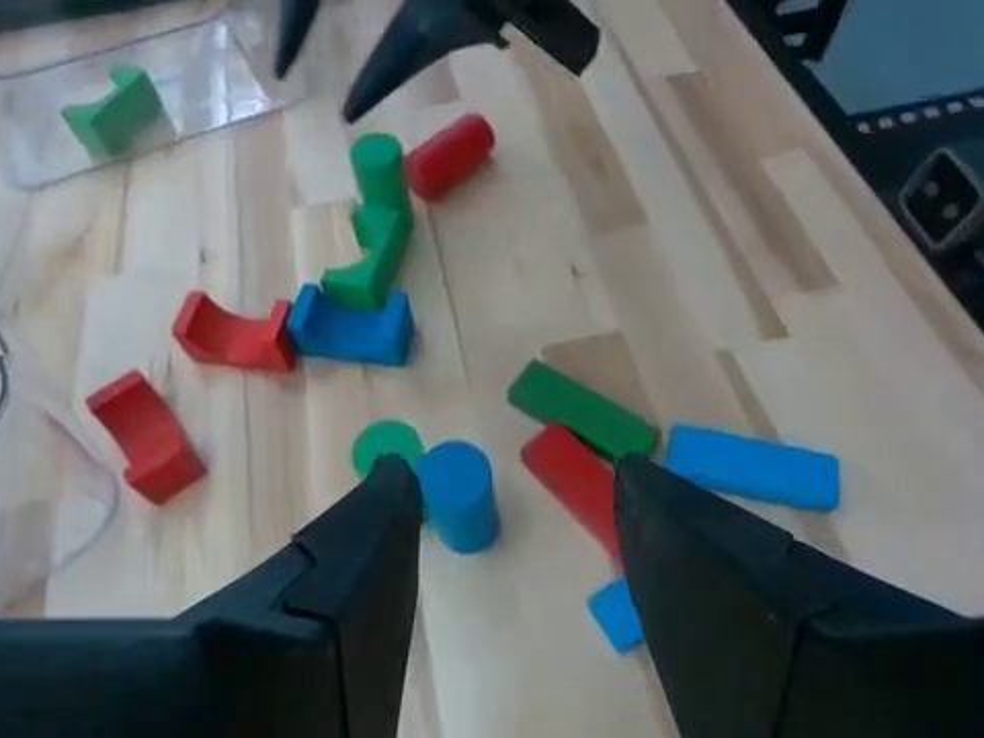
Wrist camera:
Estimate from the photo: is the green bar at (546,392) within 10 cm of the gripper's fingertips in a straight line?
no
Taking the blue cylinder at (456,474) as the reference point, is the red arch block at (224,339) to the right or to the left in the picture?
left
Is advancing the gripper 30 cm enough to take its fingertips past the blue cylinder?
yes
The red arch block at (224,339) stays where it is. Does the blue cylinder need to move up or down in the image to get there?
up
